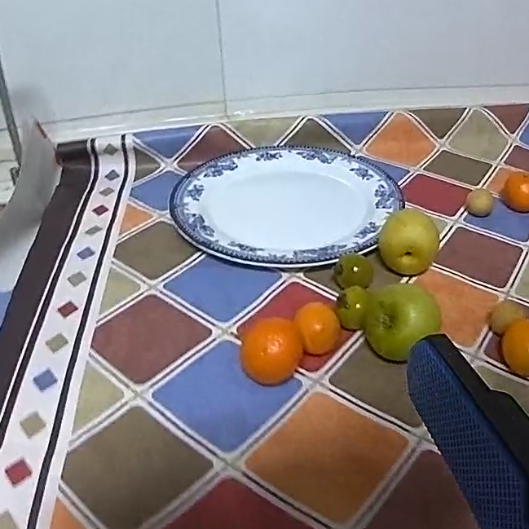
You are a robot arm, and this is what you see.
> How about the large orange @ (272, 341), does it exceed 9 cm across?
no
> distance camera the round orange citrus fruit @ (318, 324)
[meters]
about 0.301 m
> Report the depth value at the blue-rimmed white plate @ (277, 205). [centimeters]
about 47.3 cm
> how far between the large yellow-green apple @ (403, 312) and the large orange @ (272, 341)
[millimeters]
about 81 mm
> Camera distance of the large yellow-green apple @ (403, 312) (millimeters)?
about 276 mm
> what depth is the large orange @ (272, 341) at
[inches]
about 11.1 in
